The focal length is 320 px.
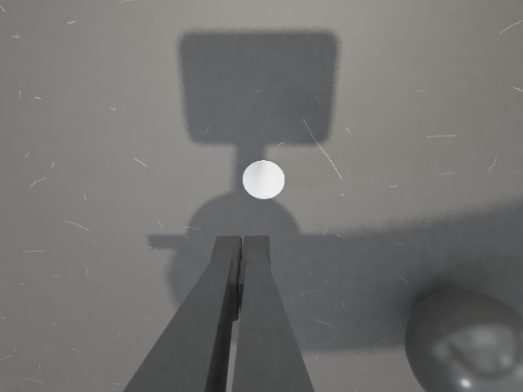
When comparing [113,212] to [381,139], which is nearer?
[381,139]

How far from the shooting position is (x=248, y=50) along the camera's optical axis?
141mm

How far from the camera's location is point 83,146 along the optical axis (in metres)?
0.165

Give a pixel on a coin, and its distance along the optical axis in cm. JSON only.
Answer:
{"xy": [263, 179], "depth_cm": 16.7}

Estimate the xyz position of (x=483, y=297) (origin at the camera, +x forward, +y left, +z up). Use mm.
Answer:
(171, -118, -54)

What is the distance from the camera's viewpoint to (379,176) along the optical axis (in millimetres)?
166

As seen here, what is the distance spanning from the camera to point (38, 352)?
9.59 inches

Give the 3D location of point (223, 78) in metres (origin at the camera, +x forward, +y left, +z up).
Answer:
(0.147, 0.017, 0.054)

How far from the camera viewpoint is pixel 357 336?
0.732 feet

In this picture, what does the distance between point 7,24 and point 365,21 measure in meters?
0.154

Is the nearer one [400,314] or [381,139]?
[381,139]

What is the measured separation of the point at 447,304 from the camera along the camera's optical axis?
0.171 metres

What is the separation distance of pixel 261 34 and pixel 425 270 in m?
0.162

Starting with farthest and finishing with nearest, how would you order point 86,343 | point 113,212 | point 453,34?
point 86,343 → point 113,212 → point 453,34

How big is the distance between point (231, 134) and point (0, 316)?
216 mm

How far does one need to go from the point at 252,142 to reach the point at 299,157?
0.025 metres

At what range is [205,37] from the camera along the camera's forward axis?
0.139 m

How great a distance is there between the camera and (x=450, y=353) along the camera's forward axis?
0.156 m
